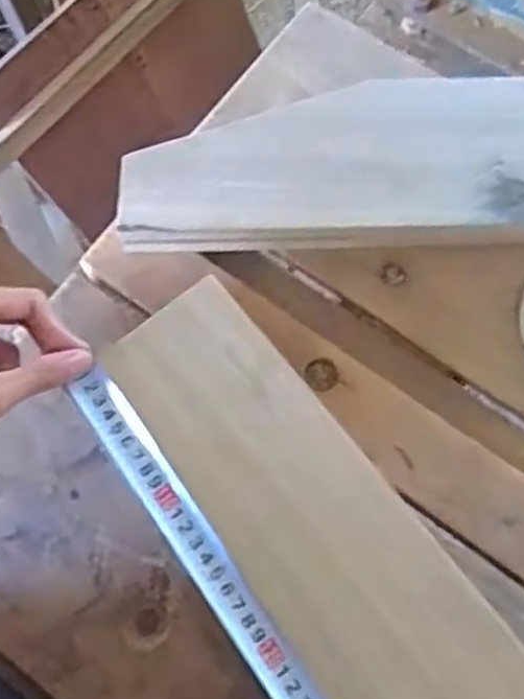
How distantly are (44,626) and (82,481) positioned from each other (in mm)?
84

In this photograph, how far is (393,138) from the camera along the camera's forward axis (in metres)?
0.497

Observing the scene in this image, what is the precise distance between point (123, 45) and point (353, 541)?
93.7cm

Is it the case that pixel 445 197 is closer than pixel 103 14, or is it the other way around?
pixel 445 197

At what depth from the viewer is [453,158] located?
1.624 feet

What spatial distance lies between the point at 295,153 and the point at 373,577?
0.273 m

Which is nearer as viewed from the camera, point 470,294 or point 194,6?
point 470,294

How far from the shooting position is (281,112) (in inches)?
20.04

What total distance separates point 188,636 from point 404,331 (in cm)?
23.6

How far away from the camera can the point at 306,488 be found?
0.439 meters

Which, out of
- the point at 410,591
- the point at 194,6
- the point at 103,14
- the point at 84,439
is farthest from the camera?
the point at 194,6

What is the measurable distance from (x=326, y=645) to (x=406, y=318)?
21.5 cm

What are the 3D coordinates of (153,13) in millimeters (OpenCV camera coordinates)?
(-167, -519, 1134)

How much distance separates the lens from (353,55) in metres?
0.560

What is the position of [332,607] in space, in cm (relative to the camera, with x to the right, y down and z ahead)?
(3.9, 14.2, 42.3)

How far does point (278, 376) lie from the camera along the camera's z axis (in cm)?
44.8

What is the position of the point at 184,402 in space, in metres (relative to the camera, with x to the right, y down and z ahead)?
(-0.046, 0.031, 0.452)

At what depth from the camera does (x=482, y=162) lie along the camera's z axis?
0.494 metres

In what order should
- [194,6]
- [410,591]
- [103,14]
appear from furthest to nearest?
1. [194,6]
2. [103,14]
3. [410,591]

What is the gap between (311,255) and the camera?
1.700 ft

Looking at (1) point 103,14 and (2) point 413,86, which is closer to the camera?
(2) point 413,86

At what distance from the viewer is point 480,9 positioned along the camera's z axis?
718 mm

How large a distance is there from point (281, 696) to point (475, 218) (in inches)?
12.11
